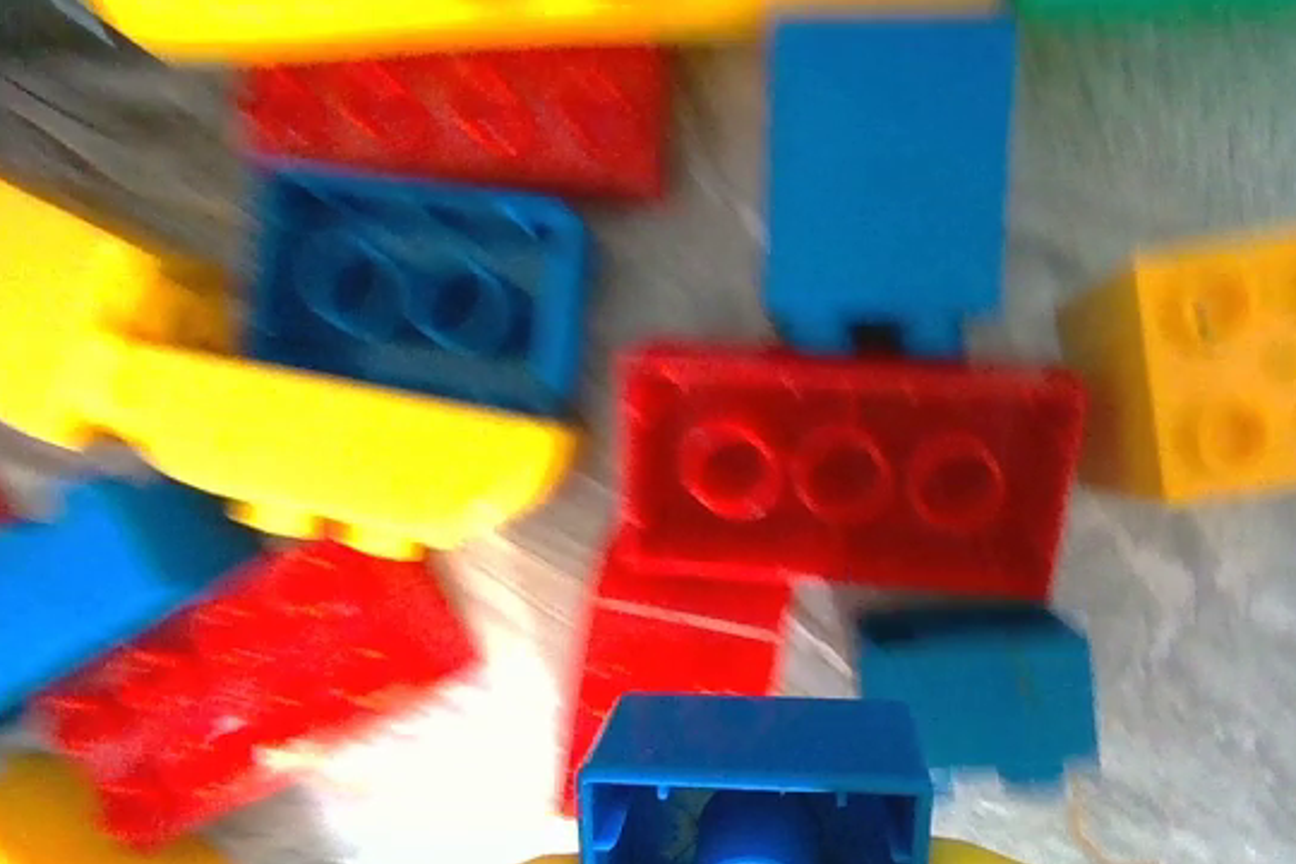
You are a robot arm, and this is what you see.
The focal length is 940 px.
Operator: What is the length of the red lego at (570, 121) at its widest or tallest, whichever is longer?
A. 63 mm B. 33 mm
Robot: A. 63 mm
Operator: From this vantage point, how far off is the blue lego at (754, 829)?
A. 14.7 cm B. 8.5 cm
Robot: B. 8.5 cm
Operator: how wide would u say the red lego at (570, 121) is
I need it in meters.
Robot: 0.017 m
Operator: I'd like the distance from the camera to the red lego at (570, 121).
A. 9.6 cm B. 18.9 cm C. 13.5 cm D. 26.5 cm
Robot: C. 13.5 cm
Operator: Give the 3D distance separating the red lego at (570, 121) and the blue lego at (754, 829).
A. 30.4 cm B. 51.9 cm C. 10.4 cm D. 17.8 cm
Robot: C. 10.4 cm
